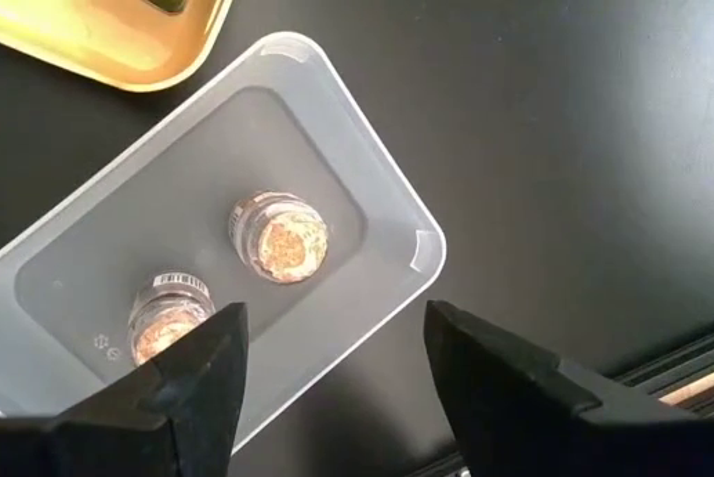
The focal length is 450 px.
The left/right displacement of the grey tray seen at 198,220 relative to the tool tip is 0.062 m left.
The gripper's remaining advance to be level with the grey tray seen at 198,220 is 0.138 m.
